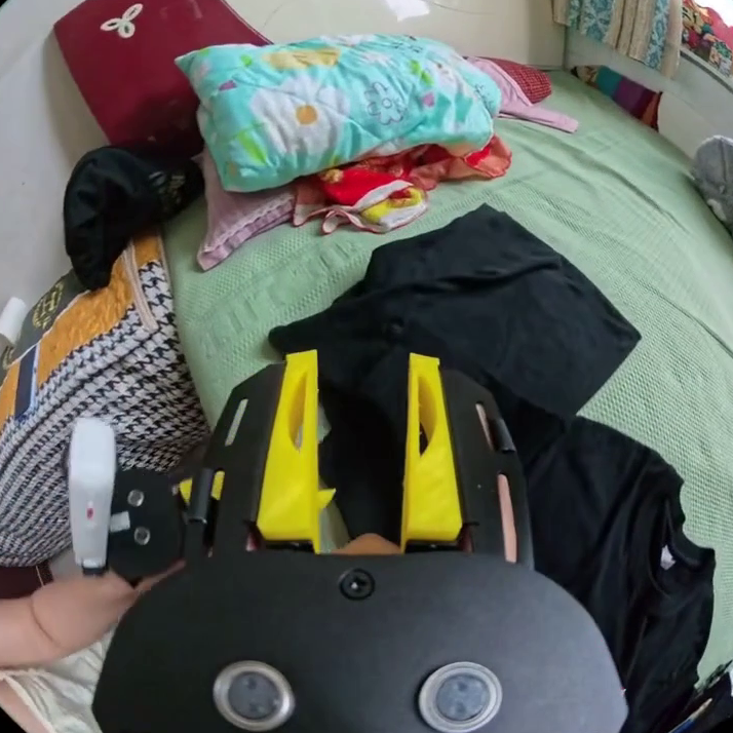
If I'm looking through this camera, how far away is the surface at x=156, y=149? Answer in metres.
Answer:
0.375 m
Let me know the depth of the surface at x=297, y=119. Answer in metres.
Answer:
0.265 m
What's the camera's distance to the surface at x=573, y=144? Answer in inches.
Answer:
18.3 in
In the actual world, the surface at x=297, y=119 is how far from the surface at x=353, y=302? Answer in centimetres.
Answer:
24.4 cm
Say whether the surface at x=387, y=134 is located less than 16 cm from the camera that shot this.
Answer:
no
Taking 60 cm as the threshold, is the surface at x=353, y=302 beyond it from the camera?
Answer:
no
